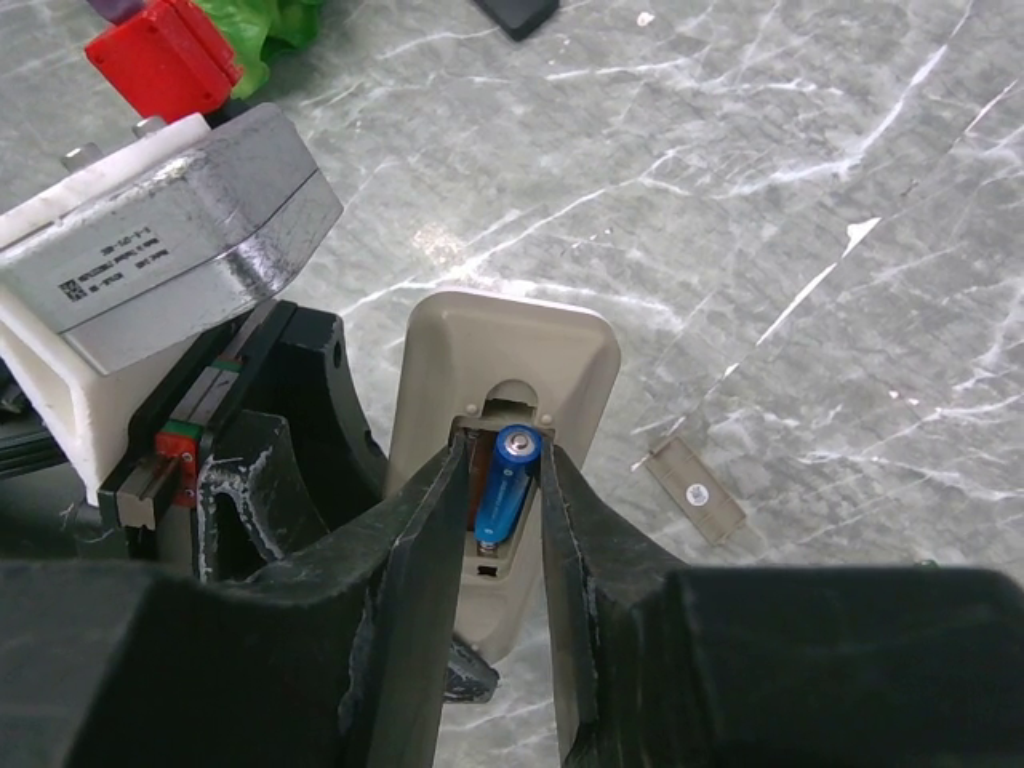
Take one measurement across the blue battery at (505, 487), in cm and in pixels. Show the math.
Physical size: about 1.0 cm
Endpoints: (486, 483), (527, 493)
Size in pixels = sqrt((527 - 486)^2 + (493 - 483)^2) = 42 px
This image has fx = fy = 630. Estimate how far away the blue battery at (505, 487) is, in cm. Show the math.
Distance from the camera = focal length * physical size / size in pixels = 630 * 1.0 / 42 = 15.0 cm
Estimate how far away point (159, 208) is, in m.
0.086
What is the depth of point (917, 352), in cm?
33.1
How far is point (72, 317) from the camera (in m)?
0.096
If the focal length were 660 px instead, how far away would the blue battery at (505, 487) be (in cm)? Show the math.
Distance from the camera = focal length * physical size / size in pixels = 660 * 1.0 / 42 = 15.7 cm
